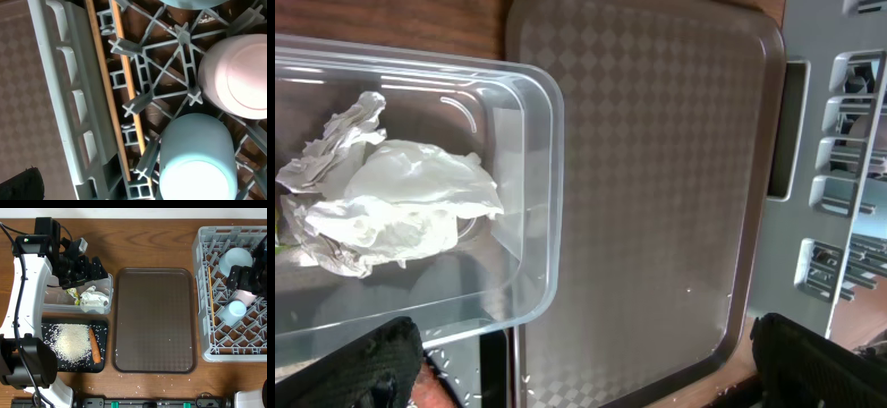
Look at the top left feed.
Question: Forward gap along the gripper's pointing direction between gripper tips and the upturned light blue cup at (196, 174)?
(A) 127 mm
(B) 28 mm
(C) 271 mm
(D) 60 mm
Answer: (D) 60 mm

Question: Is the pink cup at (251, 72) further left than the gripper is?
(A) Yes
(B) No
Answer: (B) No

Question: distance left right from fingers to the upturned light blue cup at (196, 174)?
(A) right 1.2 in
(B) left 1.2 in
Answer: (A) right 1.2 in

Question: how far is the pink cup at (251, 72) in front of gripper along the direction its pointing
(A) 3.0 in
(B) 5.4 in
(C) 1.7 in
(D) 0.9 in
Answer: (A) 3.0 in

